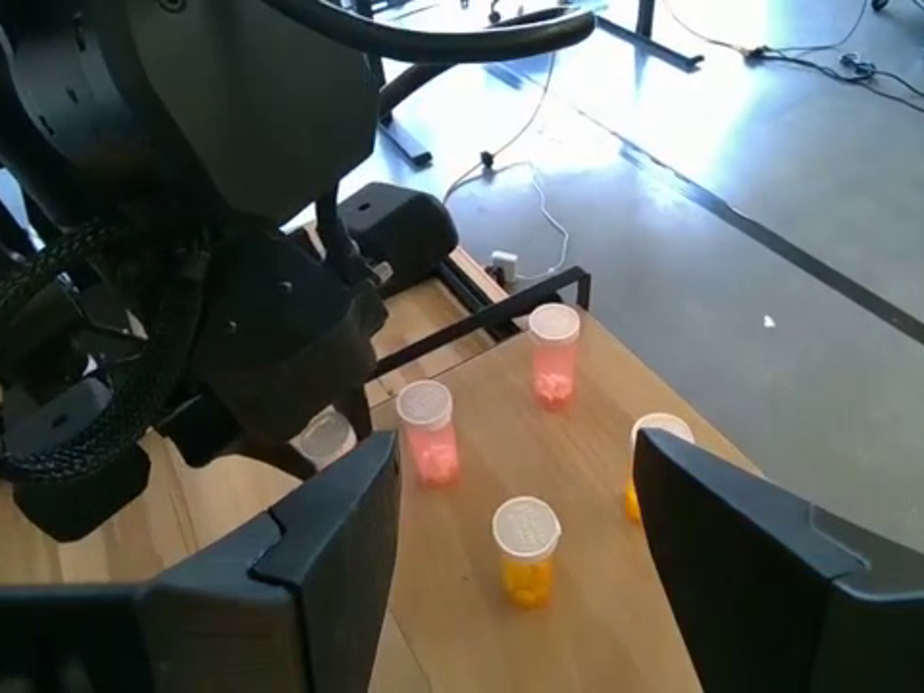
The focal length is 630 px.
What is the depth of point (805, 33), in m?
2.76
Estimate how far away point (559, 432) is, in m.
0.35
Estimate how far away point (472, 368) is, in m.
0.39
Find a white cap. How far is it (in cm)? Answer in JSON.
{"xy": [526, 528], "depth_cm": 24.9}
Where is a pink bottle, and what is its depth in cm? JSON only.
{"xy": [557, 318], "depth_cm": 32.6}
